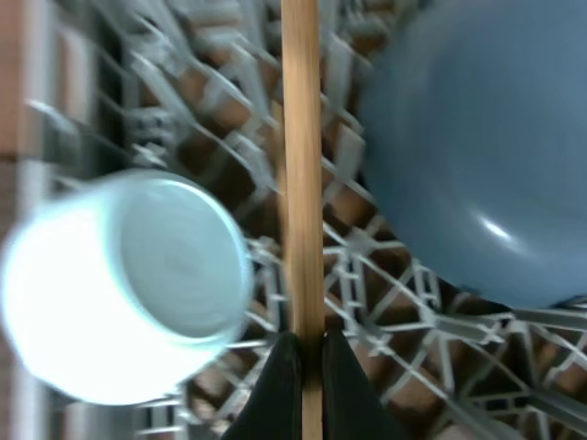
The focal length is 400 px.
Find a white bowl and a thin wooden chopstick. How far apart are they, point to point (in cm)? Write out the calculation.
White bowl: pixel (125, 267), depth ≈ 16.3 cm
Thin wooden chopstick: pixel (299, 109), depth ≈ 9.2 cm
Difference in the image plane ≈ 8.7 cm
Depth difference = 16.3 - 9.2 = 7.1 cm
Total distance = sqrt(difference in the image plane^2 + depth difference^2) = sqrt(8.7^2 + 7.1^2) = 11.2 cm
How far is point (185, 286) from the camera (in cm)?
18.4
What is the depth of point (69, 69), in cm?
22.6
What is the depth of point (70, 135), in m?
0.221
